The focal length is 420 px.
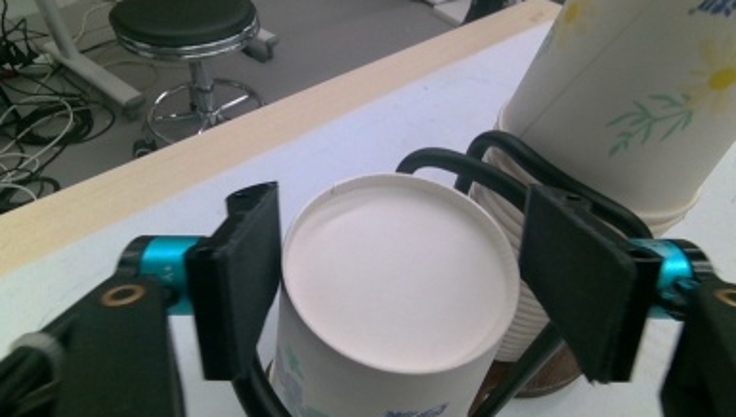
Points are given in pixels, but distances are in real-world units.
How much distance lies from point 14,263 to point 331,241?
0.25 meters

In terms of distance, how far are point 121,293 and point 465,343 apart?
60mm

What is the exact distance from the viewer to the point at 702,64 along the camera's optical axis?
99mm

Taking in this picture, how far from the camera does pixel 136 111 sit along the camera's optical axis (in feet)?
4.31

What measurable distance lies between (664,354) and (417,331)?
0.739 feet

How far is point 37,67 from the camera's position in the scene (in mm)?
1427

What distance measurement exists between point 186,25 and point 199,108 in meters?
0.38

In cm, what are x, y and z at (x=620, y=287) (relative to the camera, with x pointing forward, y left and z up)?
(6.9, -4.2, -1.3)

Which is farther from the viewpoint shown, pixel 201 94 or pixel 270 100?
pixel 270 100

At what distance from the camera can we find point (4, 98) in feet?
3.90

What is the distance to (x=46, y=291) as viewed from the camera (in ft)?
0.73

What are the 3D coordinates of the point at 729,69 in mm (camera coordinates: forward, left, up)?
(99, -86, 33)

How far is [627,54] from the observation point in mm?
106

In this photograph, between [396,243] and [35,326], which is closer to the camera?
[396,243]

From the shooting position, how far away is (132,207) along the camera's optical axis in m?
0.28

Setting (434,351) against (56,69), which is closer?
(434,351)

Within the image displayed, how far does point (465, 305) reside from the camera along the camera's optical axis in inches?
3.25

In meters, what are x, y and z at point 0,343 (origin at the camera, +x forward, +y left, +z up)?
(0.203, 0.182, -0.067)

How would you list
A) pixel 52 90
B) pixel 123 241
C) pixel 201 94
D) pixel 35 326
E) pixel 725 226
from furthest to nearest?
pixel 52 90, pixel 201 94, pixel 725 226, pixel 123 241, pixel 35 326

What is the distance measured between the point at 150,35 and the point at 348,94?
0.66m

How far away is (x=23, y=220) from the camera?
26.9 centimetres

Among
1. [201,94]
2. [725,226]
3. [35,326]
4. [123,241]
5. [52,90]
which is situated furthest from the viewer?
[52,90]

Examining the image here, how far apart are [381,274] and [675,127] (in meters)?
0.09
